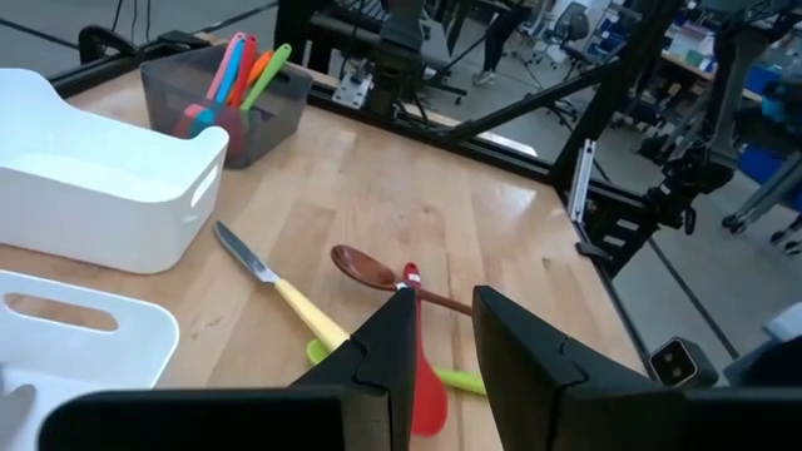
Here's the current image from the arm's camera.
Query: Does the red utensil at (430, 405) fall inside a 100 millimetres radius around the gripper's fingertips? (yes/no)
Result: no
Query: To reach the brown handle at (432, 298) in this image, which way should the red utensil at (430, 405) go vertically?
Result: up
Query: How must the red utensil at (430, 405) translate in the camera frame (left/right, up/down, forward/back) to arrive where the knife at (330, 333) is? Report lengths in mm. Positive means right and down and forward.
Result: -76, -44, 27
